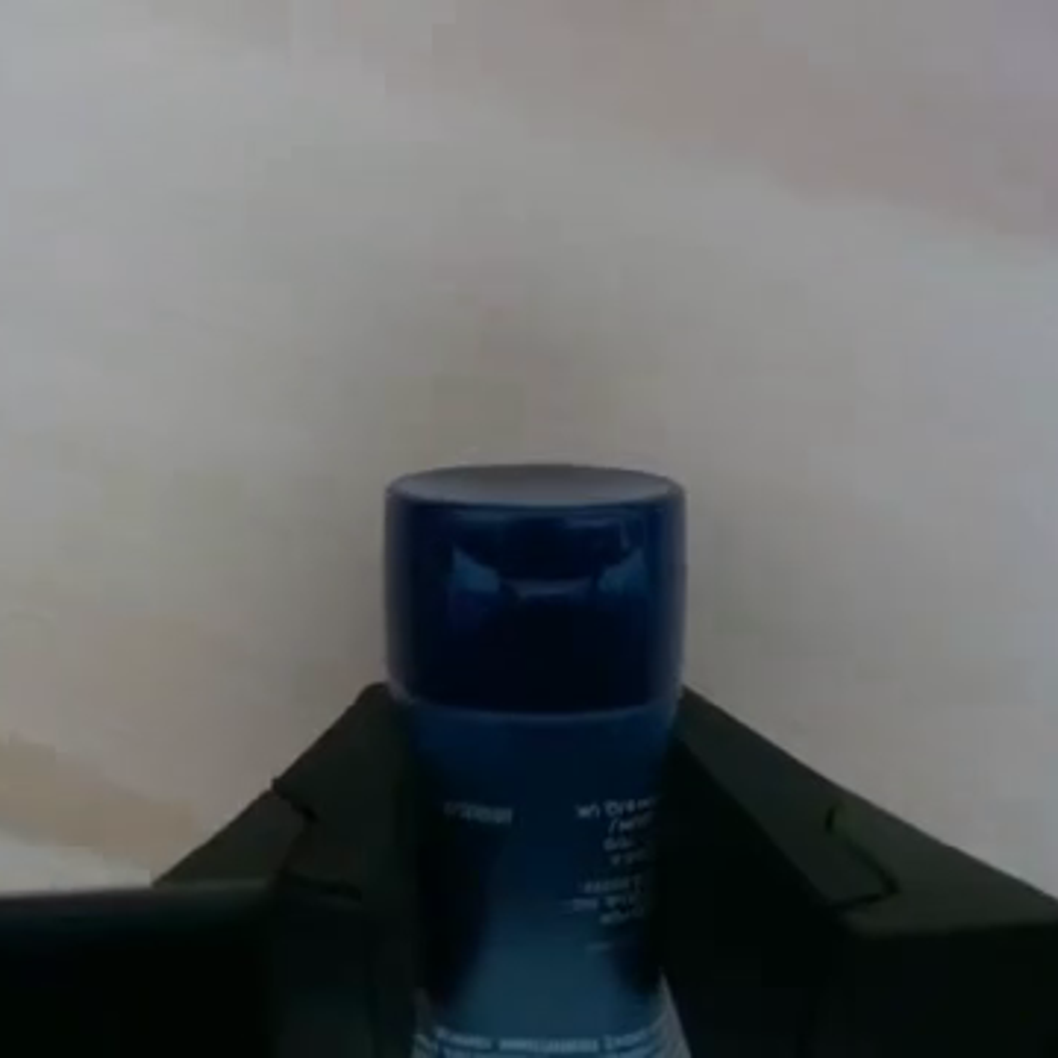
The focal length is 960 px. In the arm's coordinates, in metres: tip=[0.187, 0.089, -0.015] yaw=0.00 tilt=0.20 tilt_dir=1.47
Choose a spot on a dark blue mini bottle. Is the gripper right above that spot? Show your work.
Dark blue mini bottle: pixel (539, 636)
Spot straight below the gripper: (527, 704)
Error right in the image ≈ -0.002 m
Error up in the image ≈ 0.015 m
Image right, in the arm's axes = (cos(yaw), sin(yaw)) = (cos(0.00), sin(0.00)) = (1.000, 0.000)
Image up, in the arm's axes = (-sin(yaw), cos(yaw)) = (0.000, 1.000)
Move = error right * image right + error up * image up = -0.002 * (1.000, 0.000) + 0.015 * (0.000, 1.000) = (-0.002, 0.015) m
New position = tip + move = (0.187, 0.089) + (-0.002, 0.015) = (0.185, 0.104) m
Distance to move = sqrt((-0.002)^2 + 0.015^2) = 0.015 m
Lined up (within 0.02 m)? 0.015 < 0.02, so yes
